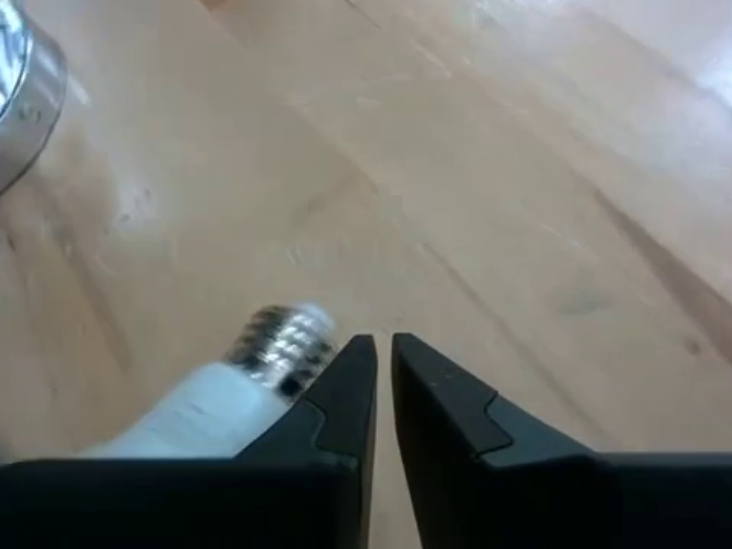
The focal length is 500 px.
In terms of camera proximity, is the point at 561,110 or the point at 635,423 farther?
the point at 561,110

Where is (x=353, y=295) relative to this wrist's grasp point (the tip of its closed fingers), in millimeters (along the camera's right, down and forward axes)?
(-11, -12, 30)

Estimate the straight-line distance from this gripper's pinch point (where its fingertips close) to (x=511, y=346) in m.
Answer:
0.035

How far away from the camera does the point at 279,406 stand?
10.5 cm

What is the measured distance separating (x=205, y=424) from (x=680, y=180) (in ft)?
0.446

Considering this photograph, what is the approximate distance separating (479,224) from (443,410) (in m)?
0.080

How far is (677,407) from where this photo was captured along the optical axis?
11.8 centimetres

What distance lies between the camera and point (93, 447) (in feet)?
0.442

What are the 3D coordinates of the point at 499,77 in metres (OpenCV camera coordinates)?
(0.042, -0.062, 0.157)

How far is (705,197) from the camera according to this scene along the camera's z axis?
0.440 ft

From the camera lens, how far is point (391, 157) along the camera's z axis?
15.3 centimetres

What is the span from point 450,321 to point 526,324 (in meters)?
0.019

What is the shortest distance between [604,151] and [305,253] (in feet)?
0.298

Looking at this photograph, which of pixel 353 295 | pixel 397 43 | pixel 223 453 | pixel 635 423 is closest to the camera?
pixel 223 453

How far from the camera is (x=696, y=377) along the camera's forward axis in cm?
12.0

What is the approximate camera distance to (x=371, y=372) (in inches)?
3.34

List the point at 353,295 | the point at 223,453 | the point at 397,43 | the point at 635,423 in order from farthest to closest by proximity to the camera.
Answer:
1. the point at 397,43
2. the point at 353,295
3. the point at 635,423
4. the point at 223,453

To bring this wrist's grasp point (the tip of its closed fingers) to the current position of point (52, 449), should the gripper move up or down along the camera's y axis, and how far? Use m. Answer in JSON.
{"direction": "down", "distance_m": 0.032}

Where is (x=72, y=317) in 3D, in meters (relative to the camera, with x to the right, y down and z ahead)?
(-0.091, 0.013, 0.150)

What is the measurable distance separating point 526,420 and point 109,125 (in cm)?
17.3

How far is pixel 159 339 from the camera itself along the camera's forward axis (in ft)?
0.471

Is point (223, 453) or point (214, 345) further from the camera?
point (214, 345)

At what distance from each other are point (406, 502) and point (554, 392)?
4.5 centimetres

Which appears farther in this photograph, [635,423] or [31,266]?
[31,266]

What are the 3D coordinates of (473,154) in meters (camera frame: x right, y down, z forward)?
(0.032, -0.036, 0.149)

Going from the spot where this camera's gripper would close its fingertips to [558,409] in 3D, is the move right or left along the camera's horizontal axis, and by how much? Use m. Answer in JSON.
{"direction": "right", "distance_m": 0.039}

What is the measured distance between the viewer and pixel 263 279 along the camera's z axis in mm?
145
